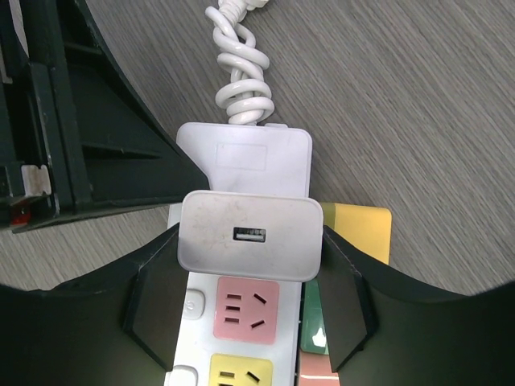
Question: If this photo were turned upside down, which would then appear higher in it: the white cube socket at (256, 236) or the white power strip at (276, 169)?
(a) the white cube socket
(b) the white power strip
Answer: a

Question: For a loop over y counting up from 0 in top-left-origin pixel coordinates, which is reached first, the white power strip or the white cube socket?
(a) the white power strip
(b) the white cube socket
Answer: a

